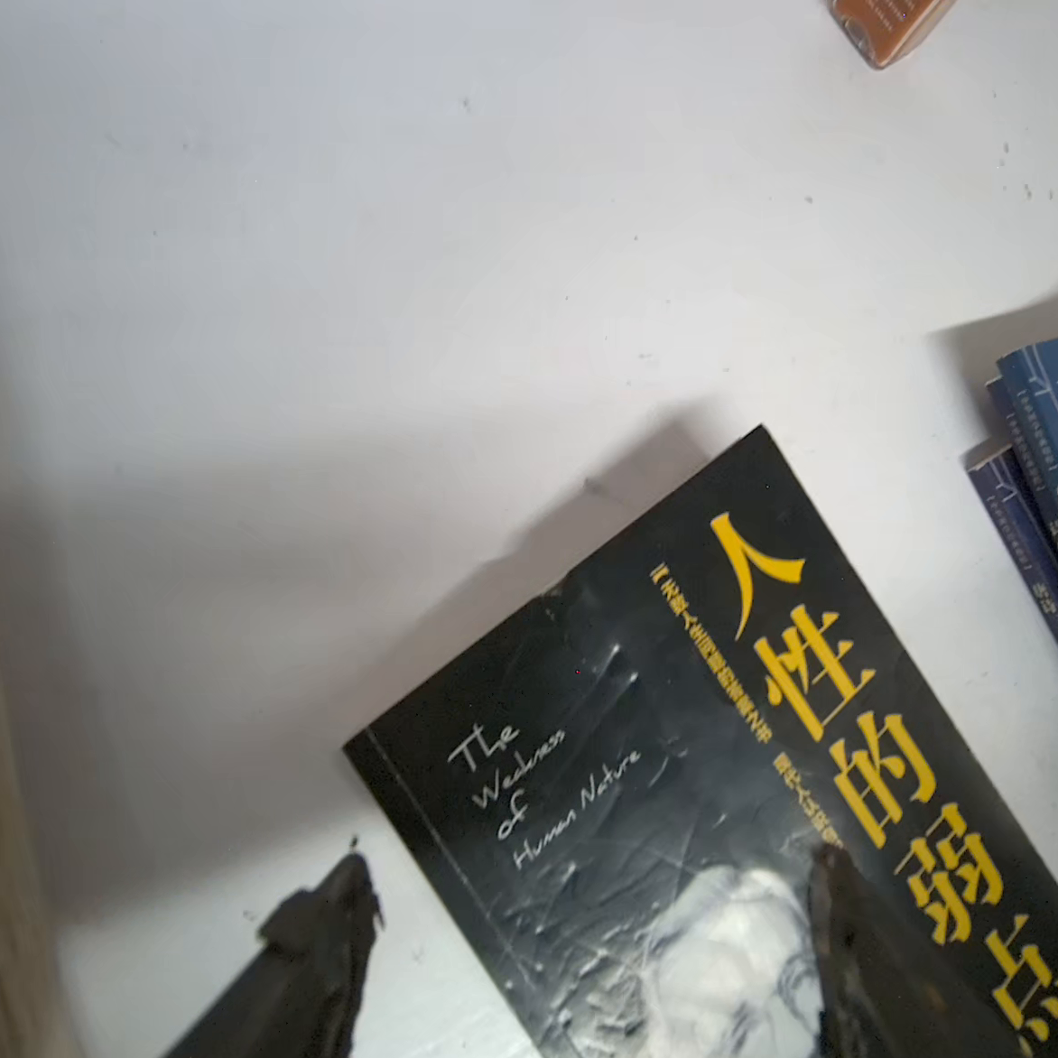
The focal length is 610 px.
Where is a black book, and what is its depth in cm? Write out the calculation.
Location: (692, 719)
Edges: (518, 1016), (956, 732)
Size in the image = √((956 − 518)² + (1016 − 732)²) = 522 px
Actual size ≈ 14.7 cm
Distance from the camera = focal length × actual size / size in the image = 610 × 14.7 / 522 = 17.2 cm
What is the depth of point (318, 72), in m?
0.201
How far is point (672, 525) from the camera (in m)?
0.176
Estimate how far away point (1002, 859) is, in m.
0.186
